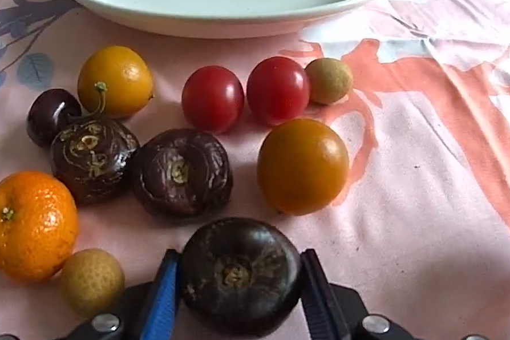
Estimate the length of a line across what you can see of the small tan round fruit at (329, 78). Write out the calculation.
Real size ≈ 2.3 cm
Edges: (326, 57), (334, 103)
Apparent size = sqrt((334 - 326)^2 + (103 - 57)^2) = 47 px
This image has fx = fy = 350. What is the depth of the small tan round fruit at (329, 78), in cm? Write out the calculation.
Distance = focal length * real size / apparent size = 350 * 2.3 / 47 = 17.1 cm
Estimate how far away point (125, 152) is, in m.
0.139
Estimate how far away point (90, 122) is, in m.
0.143
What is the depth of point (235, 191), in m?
0.148
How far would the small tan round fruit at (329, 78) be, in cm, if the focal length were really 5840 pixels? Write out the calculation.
Distance = focal length * real size / apparent size = 5840 * 2.3 / 47 = 285.8 cm
